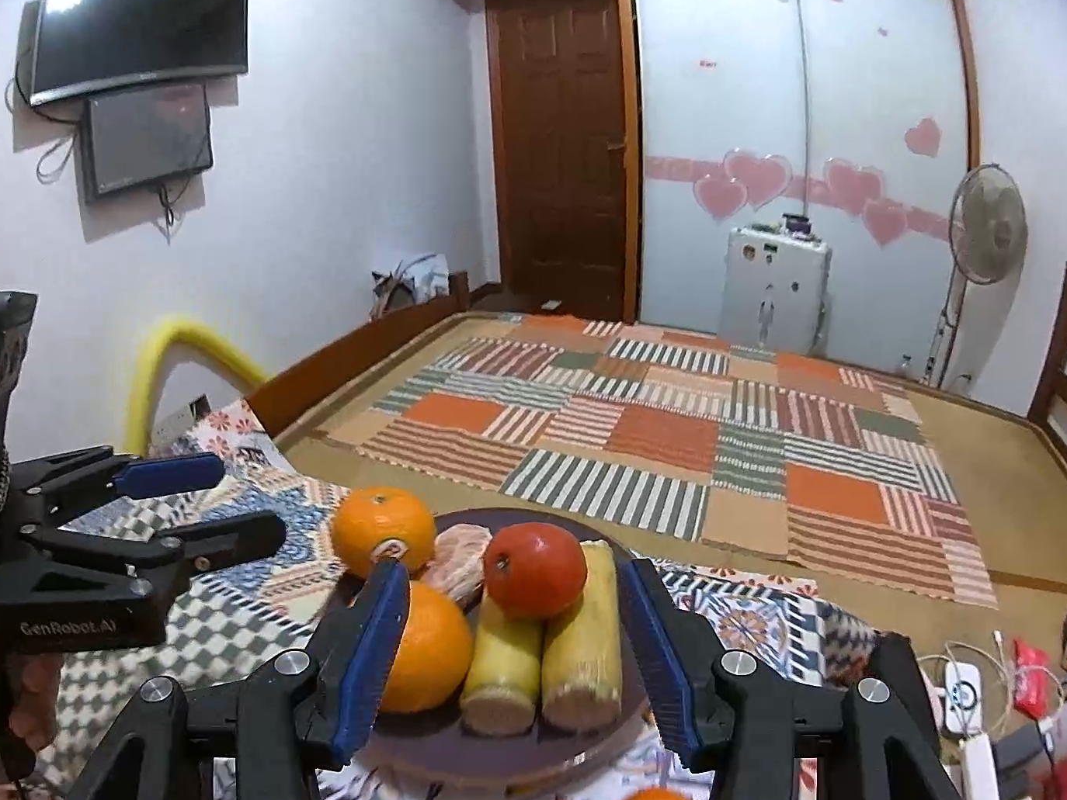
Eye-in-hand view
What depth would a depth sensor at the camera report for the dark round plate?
From the viewpoint of this photo, the dark round plate is 7.4 inches away.
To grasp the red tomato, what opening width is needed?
The width of the red tomato is 1.9 inches.
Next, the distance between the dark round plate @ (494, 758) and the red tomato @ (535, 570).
The estimated distance from the red tomato to the dark round plate is 3.6 inches.
